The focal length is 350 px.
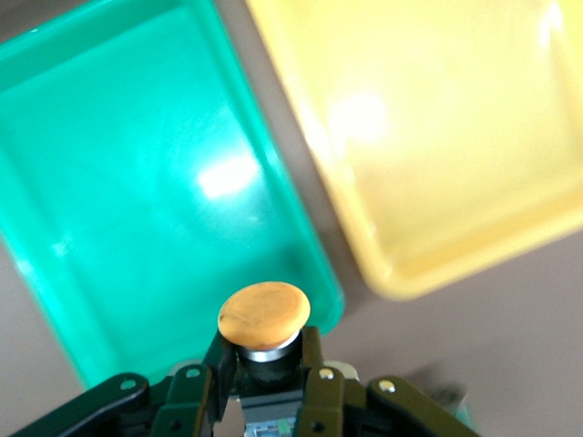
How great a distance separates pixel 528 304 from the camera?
335 mm

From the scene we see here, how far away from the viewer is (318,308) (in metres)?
0.326

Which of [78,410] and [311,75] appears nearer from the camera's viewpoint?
[78,410]

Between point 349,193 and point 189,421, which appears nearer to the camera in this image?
point 189,421

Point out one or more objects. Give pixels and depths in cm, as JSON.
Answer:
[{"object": "yellow-capped button", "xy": [264, 314], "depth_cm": 14.7}, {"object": "yellow tray", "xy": [427, 137], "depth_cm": 31.6}, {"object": "green tray", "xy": [117, 182], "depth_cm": 32.3}]

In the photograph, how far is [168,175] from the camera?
322 millimetres

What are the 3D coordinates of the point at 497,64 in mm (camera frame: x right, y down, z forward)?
(179, -137, 307)

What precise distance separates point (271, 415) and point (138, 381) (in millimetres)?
54

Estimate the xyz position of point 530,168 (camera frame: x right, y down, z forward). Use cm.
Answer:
(21.7, -4.7, 32.0)

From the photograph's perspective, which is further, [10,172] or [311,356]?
[10,172]

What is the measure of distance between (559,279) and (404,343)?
0.159 meters

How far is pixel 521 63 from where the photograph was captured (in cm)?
30.7

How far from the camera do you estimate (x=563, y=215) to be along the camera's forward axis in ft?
1.026

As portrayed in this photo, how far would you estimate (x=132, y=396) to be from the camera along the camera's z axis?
10.4cm

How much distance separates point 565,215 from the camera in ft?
1.023

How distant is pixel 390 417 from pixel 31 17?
401 mm

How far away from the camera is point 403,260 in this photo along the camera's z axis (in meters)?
0.333

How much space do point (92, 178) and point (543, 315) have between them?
44.6 centimetres
